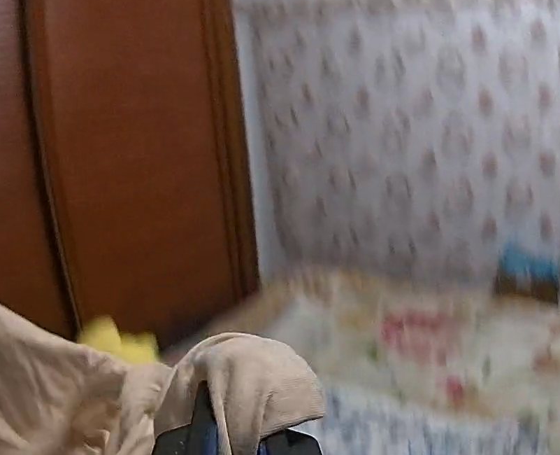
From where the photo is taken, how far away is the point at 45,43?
0.892 m

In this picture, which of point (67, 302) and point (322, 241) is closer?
point (67, 302)

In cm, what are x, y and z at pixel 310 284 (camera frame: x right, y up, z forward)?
(11.5, -21.5, 163.7)

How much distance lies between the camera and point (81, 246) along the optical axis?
1025 millimetres

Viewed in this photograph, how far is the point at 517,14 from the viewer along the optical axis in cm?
165.5

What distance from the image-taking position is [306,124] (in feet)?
7.705

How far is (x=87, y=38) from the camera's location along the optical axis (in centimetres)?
99.5

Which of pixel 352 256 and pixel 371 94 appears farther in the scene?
pixel 352 256

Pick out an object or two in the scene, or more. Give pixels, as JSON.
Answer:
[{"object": "shirt", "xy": [29, 405]}]

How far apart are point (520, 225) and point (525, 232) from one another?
0.045 meters

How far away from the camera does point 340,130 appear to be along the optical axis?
7.443ft

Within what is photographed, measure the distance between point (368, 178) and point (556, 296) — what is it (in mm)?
1129

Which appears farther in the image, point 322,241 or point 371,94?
point 322,241

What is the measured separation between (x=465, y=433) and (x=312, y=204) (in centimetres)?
180.3

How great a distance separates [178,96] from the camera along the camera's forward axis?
1312 millimetres

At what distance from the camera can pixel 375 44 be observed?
2.050m

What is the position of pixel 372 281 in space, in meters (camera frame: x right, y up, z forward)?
(0.368, -0.206, 1.682)

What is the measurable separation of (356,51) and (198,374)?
2263 mm
